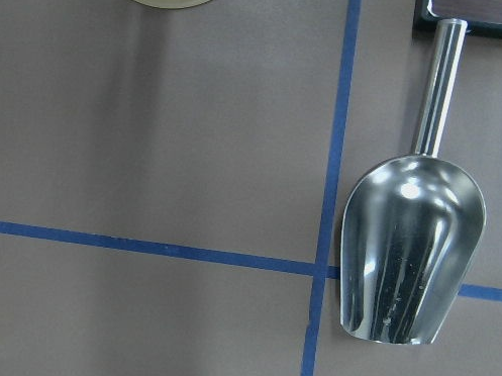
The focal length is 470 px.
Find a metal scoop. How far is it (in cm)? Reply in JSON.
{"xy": [415, 212], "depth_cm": 34.0}
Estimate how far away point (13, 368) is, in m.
0.396
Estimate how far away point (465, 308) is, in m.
0.370
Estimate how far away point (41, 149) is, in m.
0.398
